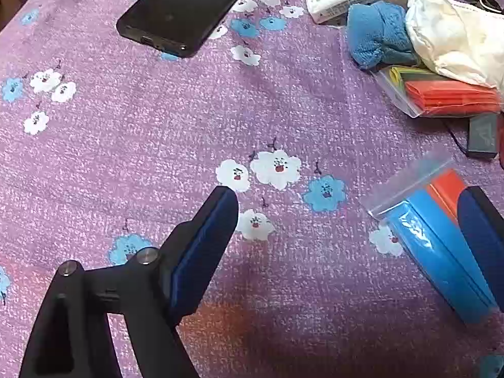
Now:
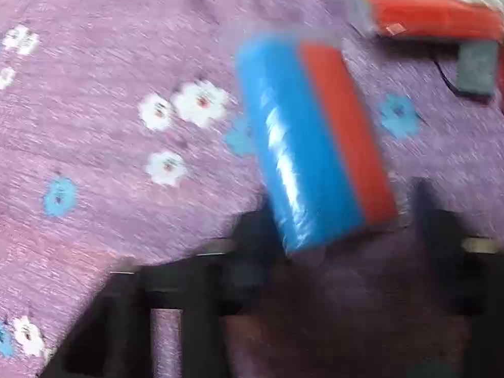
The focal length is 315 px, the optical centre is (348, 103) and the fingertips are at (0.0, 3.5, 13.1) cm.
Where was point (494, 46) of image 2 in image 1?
[494, 117]
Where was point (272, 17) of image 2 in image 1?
[322, 95]
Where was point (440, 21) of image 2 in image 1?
[461, 103]
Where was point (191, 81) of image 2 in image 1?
[264, 150]
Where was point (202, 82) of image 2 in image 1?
[275, 150]
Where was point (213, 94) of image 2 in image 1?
[288, 161]
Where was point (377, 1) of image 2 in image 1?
[414, 87]
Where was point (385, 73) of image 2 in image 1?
[416, 142]
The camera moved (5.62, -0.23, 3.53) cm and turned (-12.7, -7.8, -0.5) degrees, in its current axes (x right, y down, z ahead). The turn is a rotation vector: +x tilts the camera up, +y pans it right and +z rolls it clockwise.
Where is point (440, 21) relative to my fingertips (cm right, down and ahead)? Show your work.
Same point in image 1: (461, 103)
Lens distortion: small
Corrected for the turn = (461, 103) rotated by (12.7, 7.8, 0.5) degrees = (516, 31)
Shift in x = 516 - 440 = 76 px
Pixels from centre = 516 - 348 = 168 px
Depth = (focal length × move right - pixels from centre × move ahead) / shift = (315 × 5.62 - 168 × 3.53) / 76 = (1770.3 - 593.04) / 76 = 1177.26 / 76 = 15.5 cm
Right of the camera ≈ 4.8 cm
Down from the camera ≈ -4.3 cm
From the fingertips = (right, down, depth) - fingertips = (4.8, -4.3, 15.5) - (0.0, 3.5, 13.1) = (4.8, -7.8, 2.4) cm
Would the fingertips close on that exact spot? no
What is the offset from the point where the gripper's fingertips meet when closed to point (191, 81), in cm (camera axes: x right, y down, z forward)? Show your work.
Same point in image 1: (264, 150)
Lens distortion: too large to triangulate
Depth by eye ≈ 14.7 cm
Right of the camera ≈ -8.1 cm
Down from the camera ≈ -1.1 cm
From the fingertips = (right, down, depth) - fingertips = (-8.1, -1.1, 14.7) - (0.0, 3.5, 13.1) = (-8.1, -4.6, 1.6) cm
Would the fingertips close on that exact spot? no
